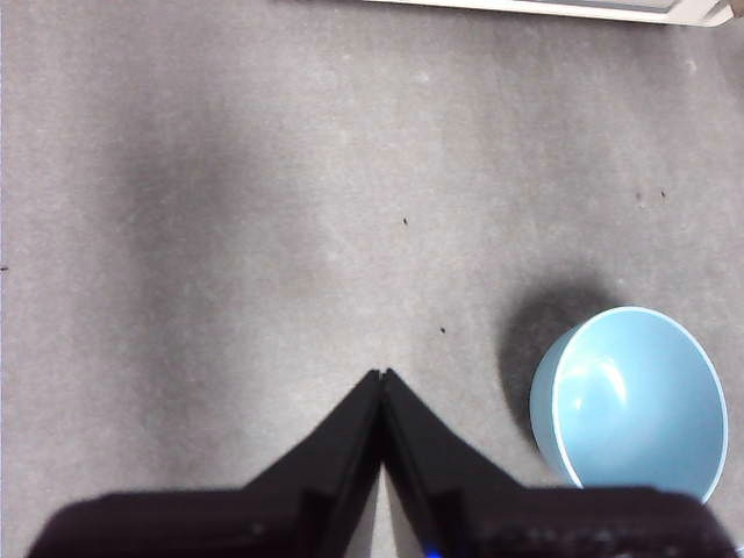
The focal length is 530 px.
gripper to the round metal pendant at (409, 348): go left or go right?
No round metal pendant in view, so I can't say.
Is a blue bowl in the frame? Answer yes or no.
Yes.
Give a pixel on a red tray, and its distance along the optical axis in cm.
I can't spot any red tray.
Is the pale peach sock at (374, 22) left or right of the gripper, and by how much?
I don't see any pale peach sock in this image.
